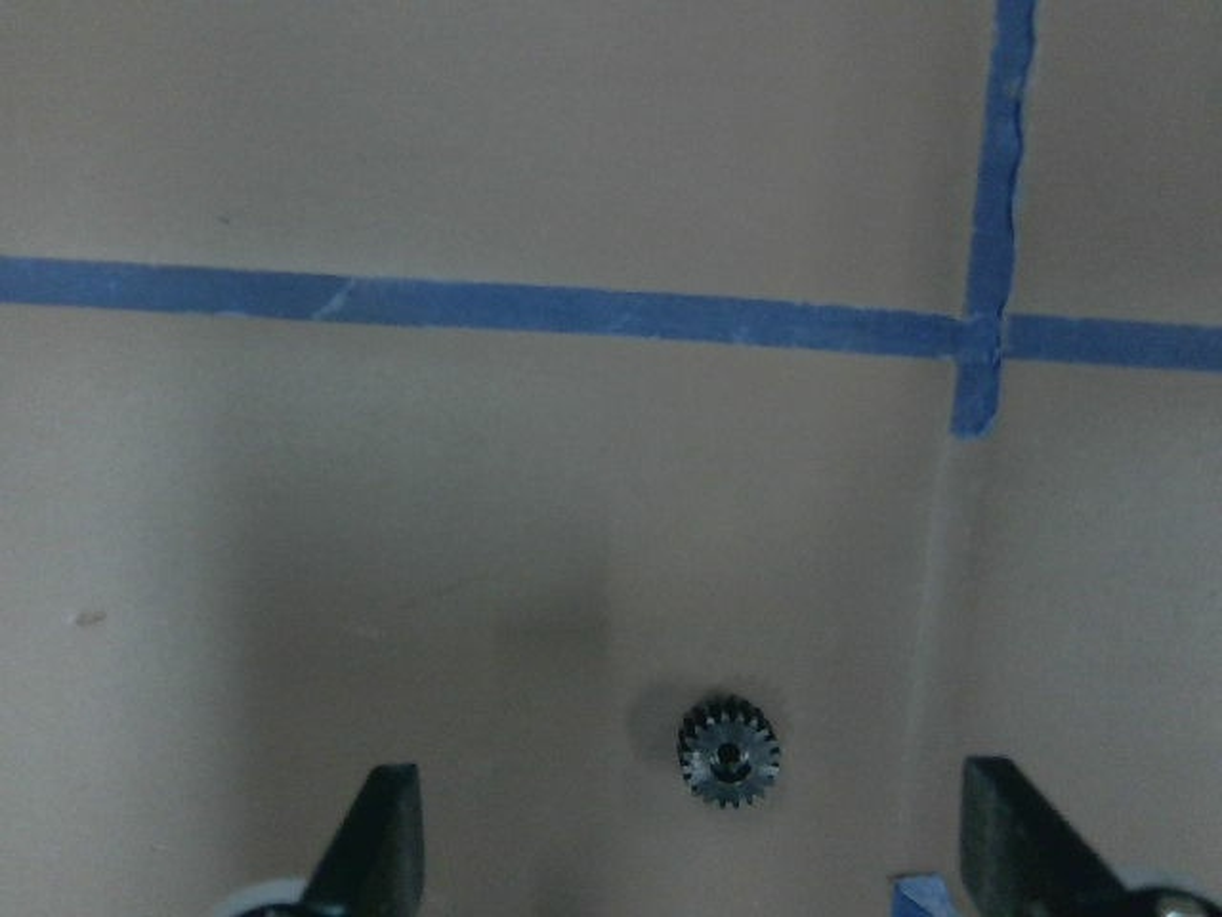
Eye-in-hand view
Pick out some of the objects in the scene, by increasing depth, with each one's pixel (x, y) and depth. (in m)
- blue tape: [990, 277]; 0.171 m
- blue tape: [333, 298]; 0.171 m
- blue tape: [1028, 337]; 0.172 m
- black metal gear: [728, 751]; 0.181 m

